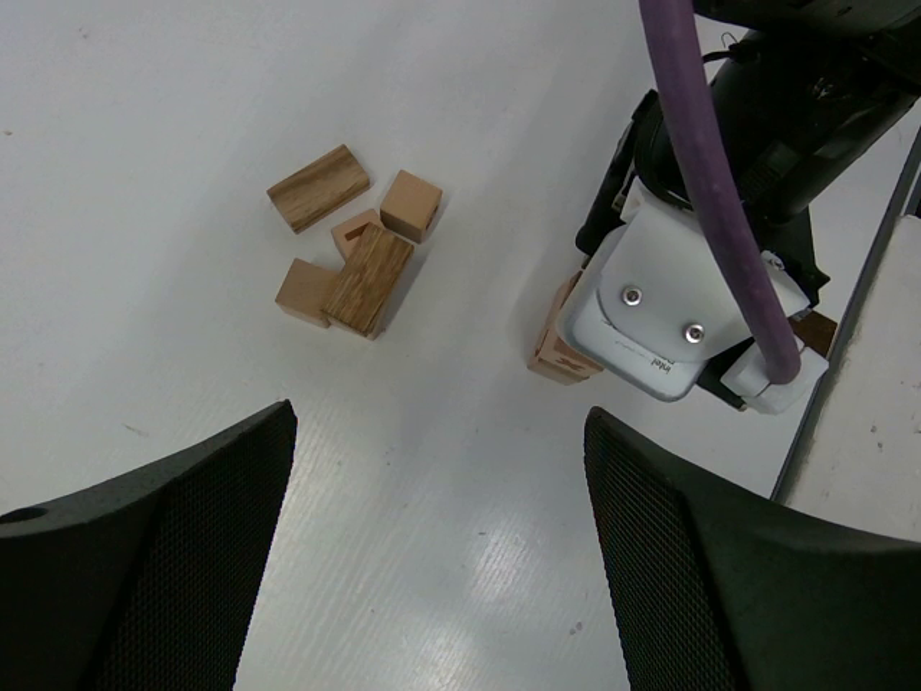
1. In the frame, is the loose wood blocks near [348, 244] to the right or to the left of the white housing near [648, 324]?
left
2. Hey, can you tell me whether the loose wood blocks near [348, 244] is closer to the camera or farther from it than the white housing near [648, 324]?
farther
